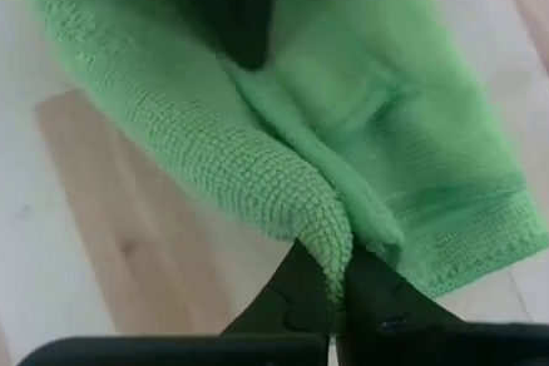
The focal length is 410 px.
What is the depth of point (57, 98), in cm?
14.7
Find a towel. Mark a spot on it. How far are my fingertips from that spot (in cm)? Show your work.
Where the fingertips would meet: at (316, 248), depth ≈ 10.9 cm
Towel: at (301, 127), depth ≈ 12.5 cm
Ahead = object depth − fingertip depth = 12.5 − 10.9 = 1.6 cm
Right of the fingertips ≈ -0.3 cm
Down from the fingertips ≈ -3.4 cm
Straight-line distance = √(ahead² + right² + down²) = √(1.6² + (-0.3)² + (-3.4)²) = 3.8 cm
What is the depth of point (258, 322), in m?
0.06
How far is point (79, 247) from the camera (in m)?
0.14
